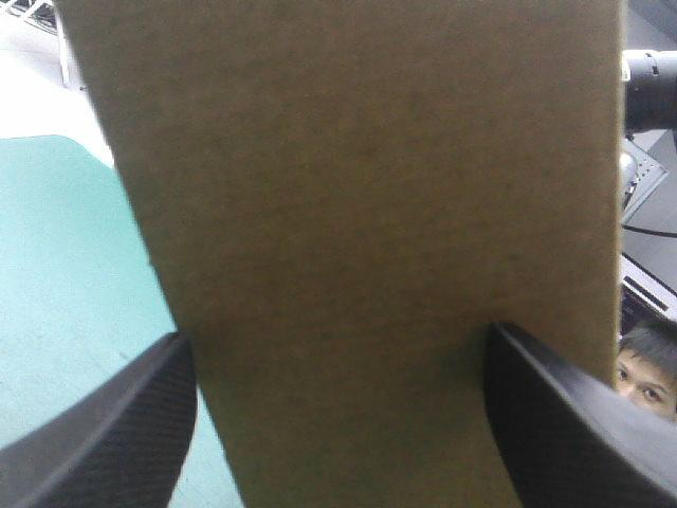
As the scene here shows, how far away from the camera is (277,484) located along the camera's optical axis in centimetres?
13.7

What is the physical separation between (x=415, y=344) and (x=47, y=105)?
114.52 inches

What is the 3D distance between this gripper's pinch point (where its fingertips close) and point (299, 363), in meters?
0.010

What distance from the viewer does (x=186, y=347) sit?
112 mm

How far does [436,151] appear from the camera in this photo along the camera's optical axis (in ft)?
0.350

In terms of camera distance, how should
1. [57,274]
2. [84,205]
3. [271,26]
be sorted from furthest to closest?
[84,205], [57,274], [271,26]

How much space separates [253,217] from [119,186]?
759mm

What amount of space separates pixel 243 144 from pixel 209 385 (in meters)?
0.060

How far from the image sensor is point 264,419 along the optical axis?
0.130 meters

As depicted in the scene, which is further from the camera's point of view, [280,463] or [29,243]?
[29,243]

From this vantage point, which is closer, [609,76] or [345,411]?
[609,76]

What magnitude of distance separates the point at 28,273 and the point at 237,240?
1.749ft

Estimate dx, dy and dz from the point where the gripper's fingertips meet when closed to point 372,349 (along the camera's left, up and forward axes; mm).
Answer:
(-7, 3, 2)

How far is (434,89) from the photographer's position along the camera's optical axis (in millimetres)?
103

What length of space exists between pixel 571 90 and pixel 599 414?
6.0 cm

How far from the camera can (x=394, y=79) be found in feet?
0.337

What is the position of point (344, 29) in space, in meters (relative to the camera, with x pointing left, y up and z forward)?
(-0.002, 0.038, 0.100)

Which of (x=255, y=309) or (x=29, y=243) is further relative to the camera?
(x=29, y=243)

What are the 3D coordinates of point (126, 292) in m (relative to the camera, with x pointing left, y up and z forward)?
(0.245, -0.076, 0.619)

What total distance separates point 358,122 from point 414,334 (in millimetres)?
50

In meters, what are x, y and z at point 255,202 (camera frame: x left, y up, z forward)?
(0.017, 0.005, 0.110)

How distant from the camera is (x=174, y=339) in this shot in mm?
110

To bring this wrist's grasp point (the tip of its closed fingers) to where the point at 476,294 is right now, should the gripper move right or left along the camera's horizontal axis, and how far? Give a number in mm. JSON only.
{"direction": "right", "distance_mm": 30}

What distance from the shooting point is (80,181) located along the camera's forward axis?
75.5cm

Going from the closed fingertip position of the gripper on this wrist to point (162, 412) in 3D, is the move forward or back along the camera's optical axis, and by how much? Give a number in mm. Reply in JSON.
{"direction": "back", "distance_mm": 21}

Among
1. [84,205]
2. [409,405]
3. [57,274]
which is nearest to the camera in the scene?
[409,405]

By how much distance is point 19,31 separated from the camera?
10.285 feet
